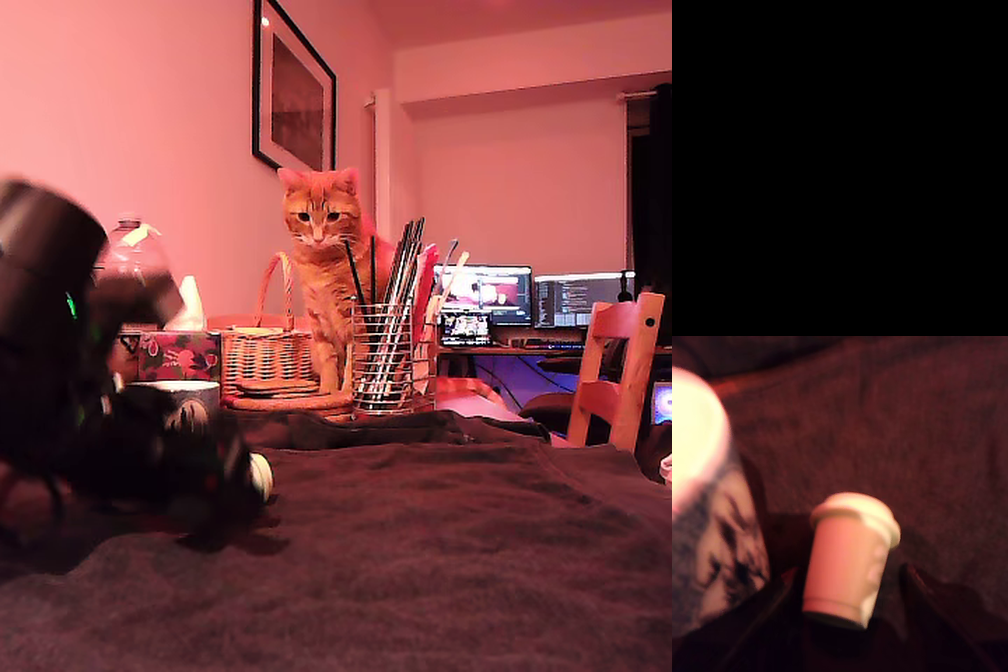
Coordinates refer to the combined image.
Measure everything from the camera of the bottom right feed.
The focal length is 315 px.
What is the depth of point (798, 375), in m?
0.241
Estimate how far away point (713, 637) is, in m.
0.078
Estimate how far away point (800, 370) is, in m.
0.246
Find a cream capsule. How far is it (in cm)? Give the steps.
Pixel: (851, 557)
Edges: (812, 545), (883, 569)
Size in the image = sqrt((883 - 812)**2 + (569 - 545)**2) = 75 px
True size ~ 2.8 cm
Distance = focal length * true size / size in the image = 315 * 2.8 / 75 = 11.8 cm
